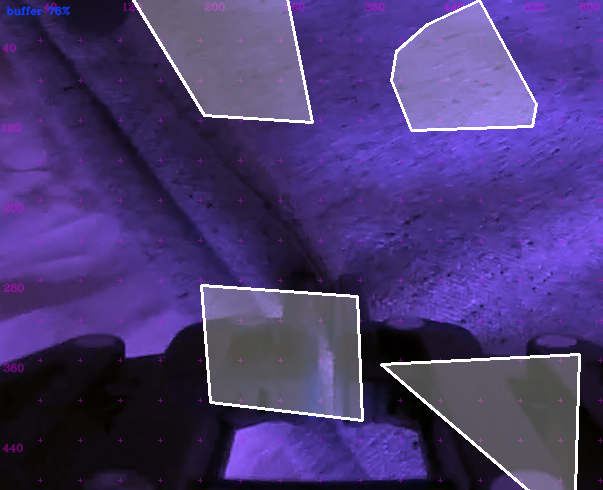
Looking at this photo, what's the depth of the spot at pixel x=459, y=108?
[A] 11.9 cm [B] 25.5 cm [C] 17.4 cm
C
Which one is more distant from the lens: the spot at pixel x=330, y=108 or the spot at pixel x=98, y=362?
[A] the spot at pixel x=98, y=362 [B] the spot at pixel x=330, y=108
B
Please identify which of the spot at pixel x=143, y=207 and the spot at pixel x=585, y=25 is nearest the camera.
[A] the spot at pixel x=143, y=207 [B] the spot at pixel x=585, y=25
A
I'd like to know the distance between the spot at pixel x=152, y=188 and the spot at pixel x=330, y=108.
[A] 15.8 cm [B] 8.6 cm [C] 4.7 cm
C
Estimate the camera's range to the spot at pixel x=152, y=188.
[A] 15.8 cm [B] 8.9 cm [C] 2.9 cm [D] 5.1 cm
A
